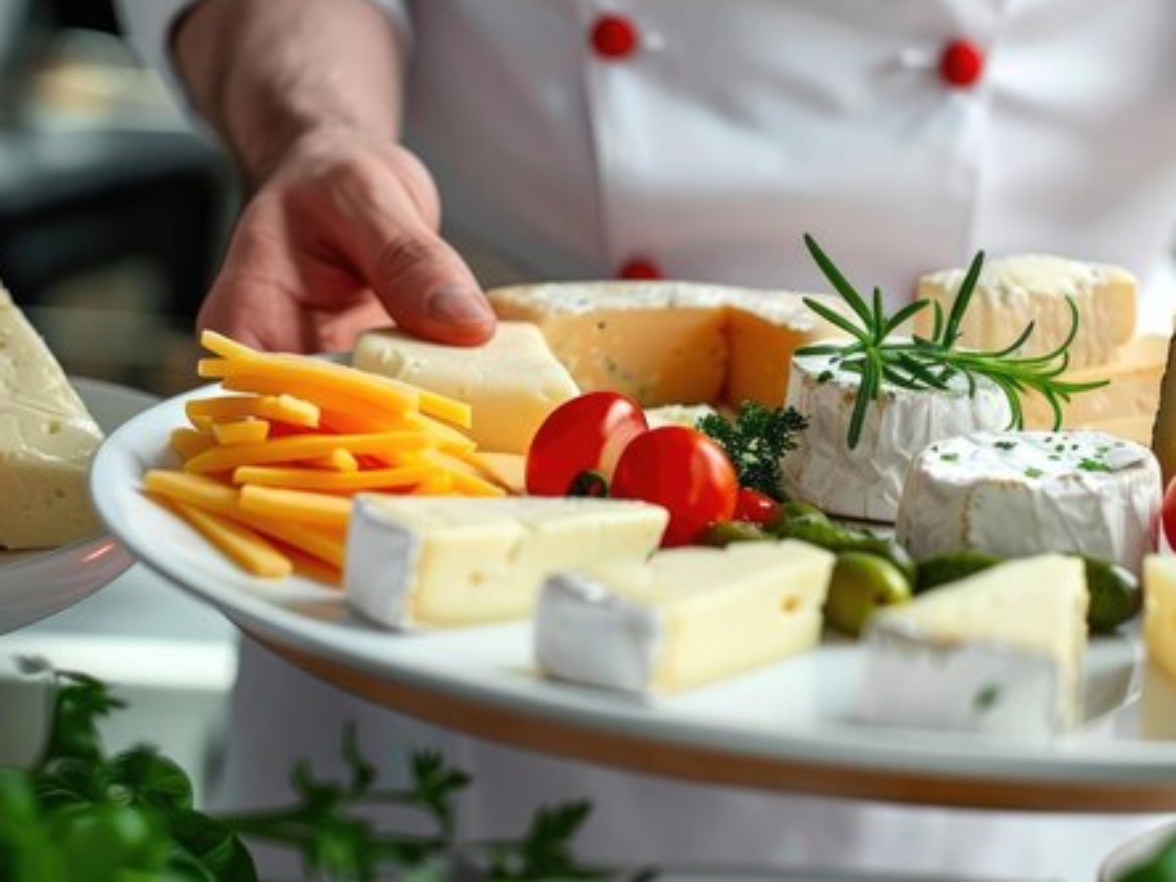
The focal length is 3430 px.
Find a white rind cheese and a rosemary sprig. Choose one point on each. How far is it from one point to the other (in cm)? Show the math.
White rind cheese: pixel (480, 552), depth ≈ 103.4 cm
Rosemary sprig: pixel (936, 348), depth ≈ 122.9 cm
Gap in the image plane ≈ 15.7 cm
Depth gap = 122.9 - 103.4 = 19.5 cm
Total distance = √(gap in the image plane² + depth gap²) = √(15.7² + 19.5²) = 25.0 cm
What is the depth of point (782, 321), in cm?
137.7
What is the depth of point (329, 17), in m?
1.56
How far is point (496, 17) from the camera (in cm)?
157.0
